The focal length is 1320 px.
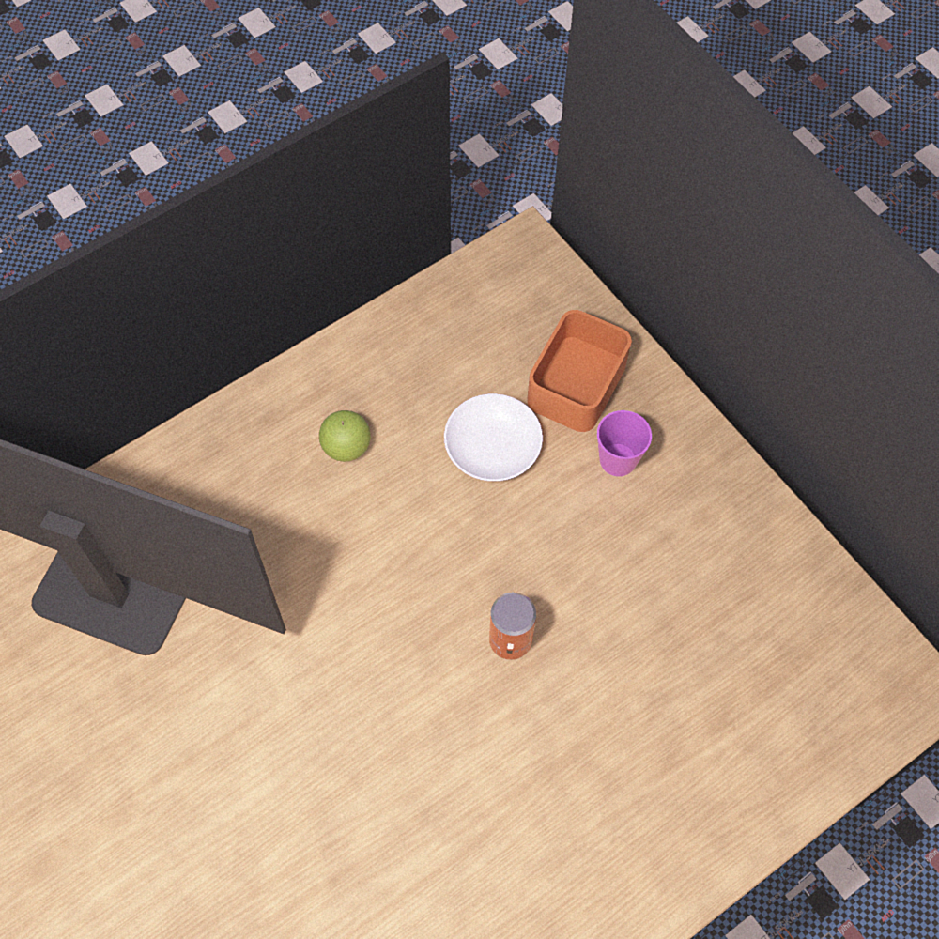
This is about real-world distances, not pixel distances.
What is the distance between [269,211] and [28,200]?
4.419ft

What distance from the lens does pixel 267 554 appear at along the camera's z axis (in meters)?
2.08

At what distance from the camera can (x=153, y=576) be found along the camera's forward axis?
190.1 cm

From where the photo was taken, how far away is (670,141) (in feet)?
6.49

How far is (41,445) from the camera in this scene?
2.51 metres

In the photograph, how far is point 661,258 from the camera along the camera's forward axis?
220.1cm

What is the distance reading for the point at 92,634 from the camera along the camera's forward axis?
2007 mm

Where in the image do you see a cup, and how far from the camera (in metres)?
[622,441], 2.156 metres

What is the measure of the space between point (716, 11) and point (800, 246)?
2.17 m

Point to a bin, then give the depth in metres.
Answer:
(578,370), 2.224 metres

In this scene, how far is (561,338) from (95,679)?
0.93m

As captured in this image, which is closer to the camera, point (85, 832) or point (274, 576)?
point (85, 832)

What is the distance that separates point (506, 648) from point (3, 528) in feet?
2.53

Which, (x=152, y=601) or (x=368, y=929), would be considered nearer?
(x=368, y=929)

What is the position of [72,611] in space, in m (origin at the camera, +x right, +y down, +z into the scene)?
(-0.606, 0.217, 2.022)

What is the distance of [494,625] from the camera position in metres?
1.91

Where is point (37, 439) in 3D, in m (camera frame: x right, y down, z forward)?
(-0.812, -0.056, 2.486)

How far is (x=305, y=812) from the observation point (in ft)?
6.24
